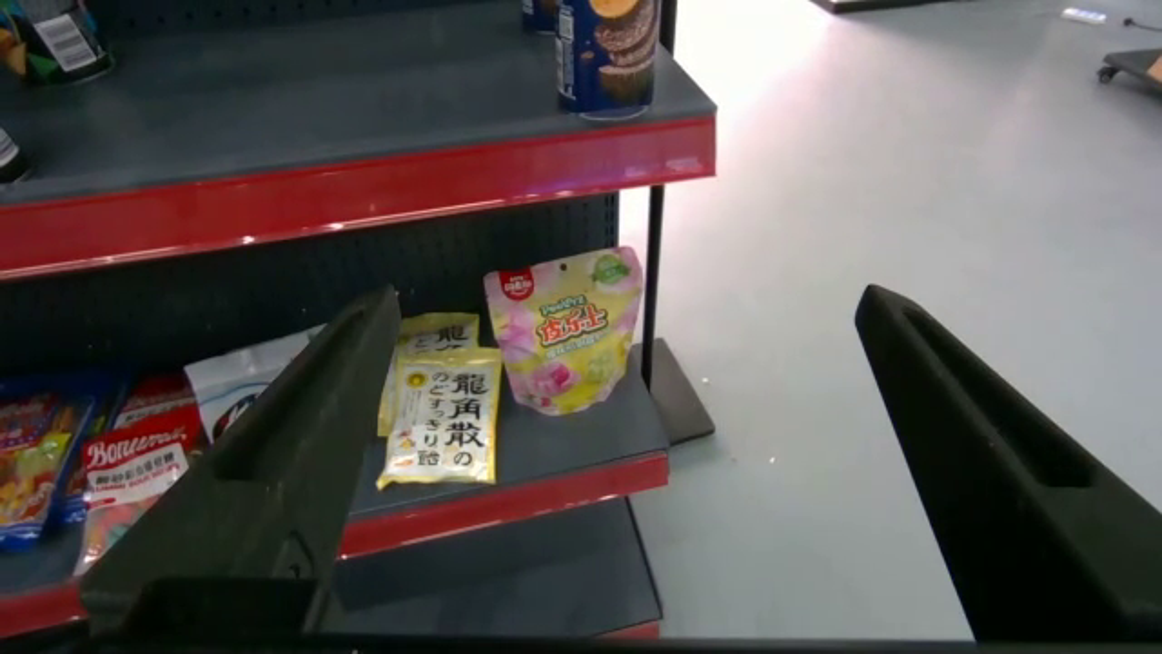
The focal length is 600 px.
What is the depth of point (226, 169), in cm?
35.4
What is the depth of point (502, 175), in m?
0.39
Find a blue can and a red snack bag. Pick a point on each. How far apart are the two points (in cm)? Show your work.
Blue can: pixel (607, 28), depth ≈ 35.4 cm
Red snack bag: pixel (138, 456), depth ≈ 66.4 cm
Offset across the image ≈ 60.7 cm
Depth offset = 66.4 - 35.4 = 31.0 cm
Distance = √(offset across the image² + depth offset²) = √(60.7² + 31.0²) = 68.2 cm
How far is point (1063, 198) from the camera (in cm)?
199.7
